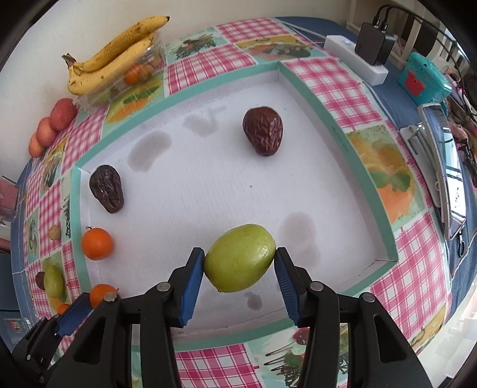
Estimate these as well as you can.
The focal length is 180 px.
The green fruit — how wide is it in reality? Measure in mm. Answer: 49
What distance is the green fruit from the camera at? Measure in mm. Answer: 104
